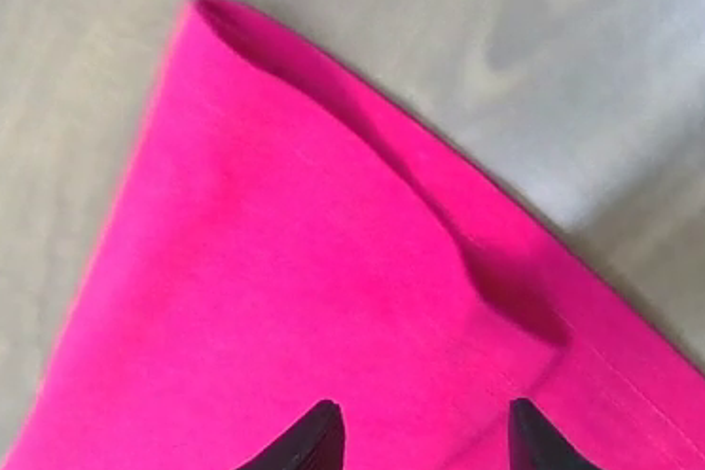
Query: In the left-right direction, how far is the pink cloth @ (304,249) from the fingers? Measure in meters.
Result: 0.036 meters left or so.
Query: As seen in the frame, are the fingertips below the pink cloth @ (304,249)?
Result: Yes.
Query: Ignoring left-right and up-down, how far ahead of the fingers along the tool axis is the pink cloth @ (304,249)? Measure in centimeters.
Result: 7.2 centimeters forward.
